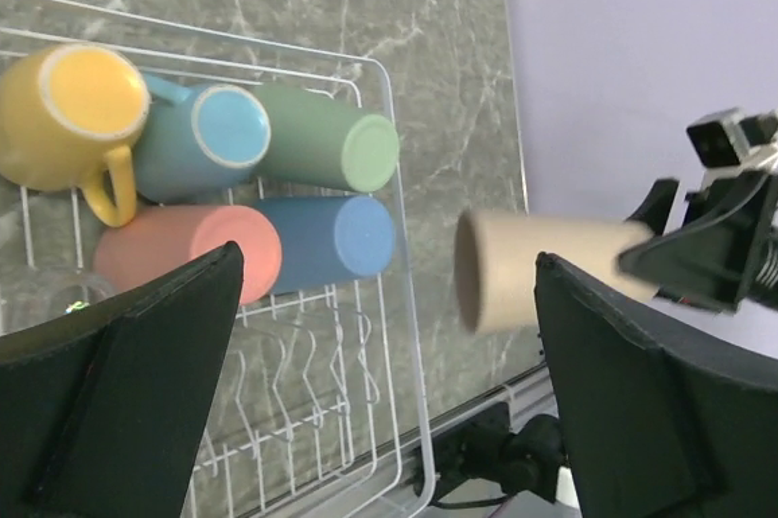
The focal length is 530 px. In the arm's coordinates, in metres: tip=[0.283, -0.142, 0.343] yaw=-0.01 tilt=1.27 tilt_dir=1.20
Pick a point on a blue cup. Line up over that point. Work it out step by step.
Blue cup: at (337, 238)
Spot straight below the gripper: (87, 285)
Error right in the picture ≈ 0.135 m
Error up in the picture ≈ 0.038 m
Picture right, in the arm's axes = (cos(yaw), sin(yaw)) = (cos(-0.01), sin(-0.01)) = (1.000, -0.010)
Picture up, in the arm's axes = (-sin(yaw), cos(yaw)) = (0.010, 1.000)
Move = error right × picture right + error up × picture up = 0.135 × (1.000, -0.010) + 0.038 × (0.010, 1.000) = (0.135, 0.037) m
Goal = tip + move = (0.283, -0.142) + (0.135, 0.037) = (0.418, -0.105) m
Length of the move = √(0.135² + 0.037²) = 0.140 m
Lined up already (within 0.02 m)? 0.140 ≥ 0.02, so no
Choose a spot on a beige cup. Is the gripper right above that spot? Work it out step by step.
Beige cup: at (498, 242)
Spot straight below the gripper: (87, 285)
Error right in the picture ≈ 0.177 m
Error up in the picture ≈ 0.031 m
Picture right, in the arm's axes = (cos(yaw), sin(yaw)) = (cos(-0.01), sin(-0.01)) = (1.000, -0.010)
Picture up, in the arm's axes = (-sin(yaw), cos(yaw)) = (0.010, 1.000)
Move = error right × picture right + error up × picture up = 0.177 × (1.000, -0.010) + 0.031 × (0.010, 1.000) = (0.177, 0.029) m
Goal = tip + move = (0.283, -0.142) + (0.177, 0.029) = (0.460, -0.113) m
Length of the move = √(0.177² + 0.029²) = 0.179 m
Lined up (within 0.02 m)? 0.179 ≥ 0.02, so no
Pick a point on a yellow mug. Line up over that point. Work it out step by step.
Yellow mug: at (65, 113)
Spot straight below the gripper: (87, 285)
Error right in the picture ≈ -0.034 m
Error up in the picture ≈ 0.088 m
Picture right, in the arm's axes = (cos(yaw), sin(yaw)) = (cos(-0.01), sin(-0.01)) = (1.000, -0.010)
Picture up, in the arm's axes = (-sin(yaw), cos(yaw)) = (0.010, 1.000)
Move = error right × picture right + error up × picture up = -0.034 × (1.000, -0.010) + 0.088 × (0.010, 1.000) = (-0.033, 0.088) m
Goal = tip + move = (0.283, -0.142) + (-0.033, 0.088) = (0.250, -0.054) m
Length of the move = √((-0.033)² + 0.088²) = 0.094 m
Lined up already (within 0.02 m)? 0.094 ≥ 0.02, so no
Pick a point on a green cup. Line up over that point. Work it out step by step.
Green cup: at (331, 144)
Spot straight below the gripper: (87, 285)
Error right in the picture ≈ 0.125 m
Error up in the picture ≈ 0.105 m
Picture right, in the arm's axes = (cos(yaw), sin(yaw)) = (cos(-0.01), sin(-0.01)) = (1.000, -0.010)
Picture up, in the arm's axes = (-sin(yaw), cos(yaw)) = (0.010, 1.000)
Move = error right × picture right + error up × picture up = 0.125 × (1.000, -0.010) + 0.105 × (0.010, 1.000) = (0.126, 0.104) m
Goal = tip + move = (0.283, -0.142) + (0.126, 0.104) = (0.409, -0.038) m
Length of the move = √(0.126² + 0.104²) = 0.163 m
Lined up already (within 0.02 m)? 0.163 ≥ 0.02, so no
